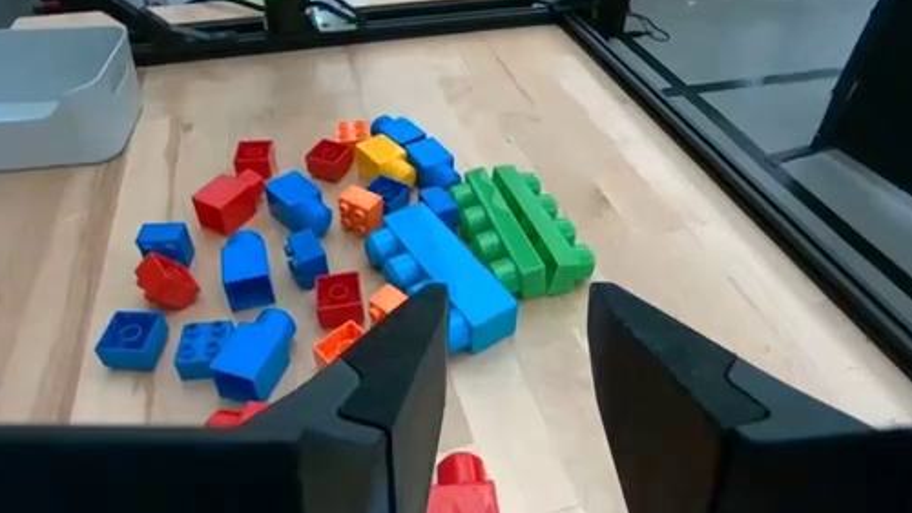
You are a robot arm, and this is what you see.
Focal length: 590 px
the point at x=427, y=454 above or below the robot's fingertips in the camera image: Below.
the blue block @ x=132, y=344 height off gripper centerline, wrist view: Down 16.4cm.
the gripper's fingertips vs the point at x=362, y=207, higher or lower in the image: Lower.
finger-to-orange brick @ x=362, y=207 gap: 37.5cm.
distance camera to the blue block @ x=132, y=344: 38.0cm.
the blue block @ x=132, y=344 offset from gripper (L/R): Left 22.4cm.
